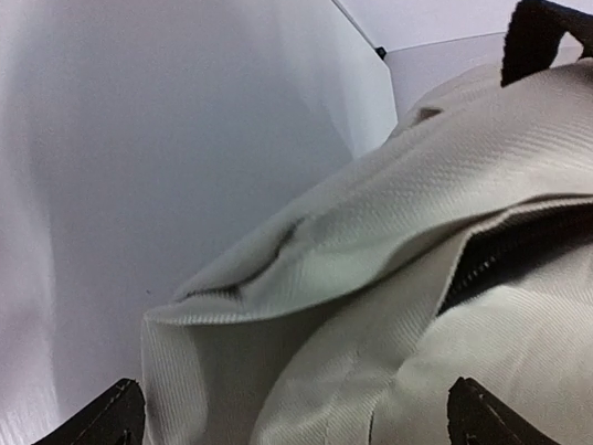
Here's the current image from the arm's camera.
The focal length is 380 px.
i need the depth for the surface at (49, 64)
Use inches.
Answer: 4.5 in.
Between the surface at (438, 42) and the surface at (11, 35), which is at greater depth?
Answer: The surface at (438, 42).
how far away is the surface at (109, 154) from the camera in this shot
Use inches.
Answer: 5.6 in.
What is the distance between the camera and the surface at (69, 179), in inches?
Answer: 4.9 in.
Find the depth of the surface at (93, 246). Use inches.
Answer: 5.2 in.
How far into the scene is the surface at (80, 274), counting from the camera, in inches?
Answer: 4.9 in.
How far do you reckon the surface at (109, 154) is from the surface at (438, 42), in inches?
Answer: 27.3 in.
